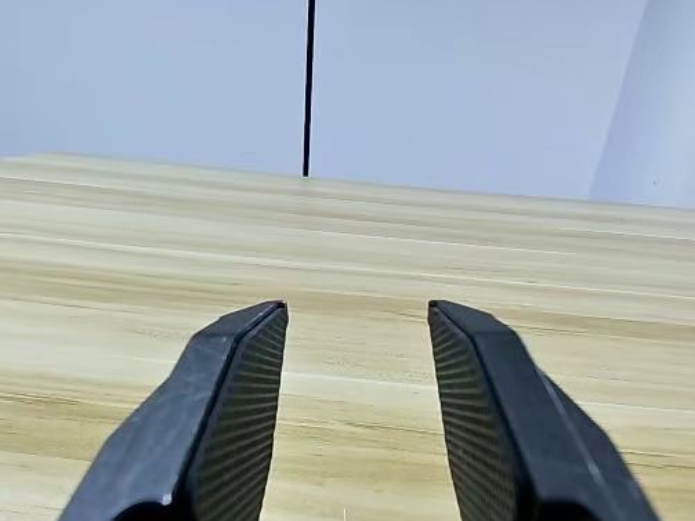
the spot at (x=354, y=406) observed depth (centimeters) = 24.8
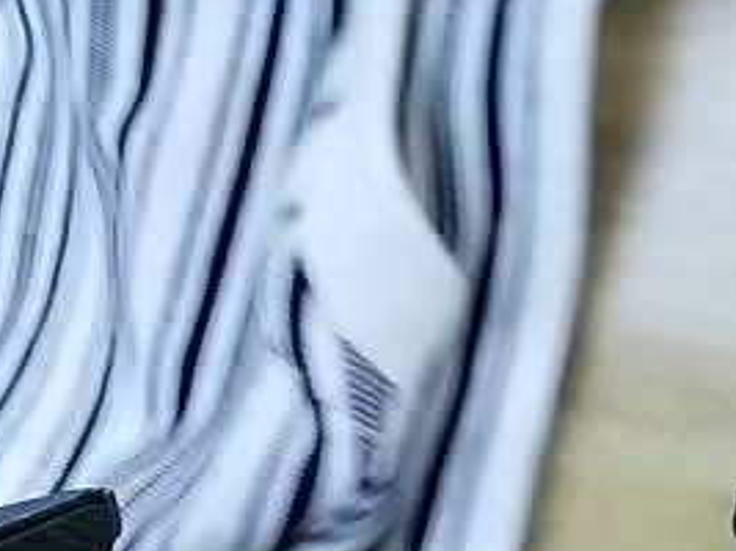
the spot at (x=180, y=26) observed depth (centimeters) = 15.4
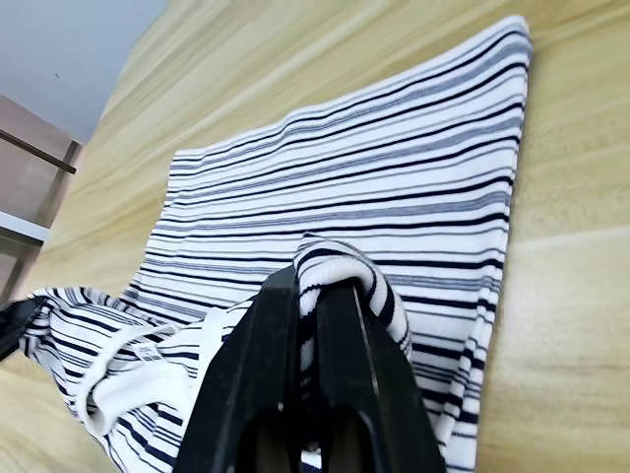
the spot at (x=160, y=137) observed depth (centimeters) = 42.5
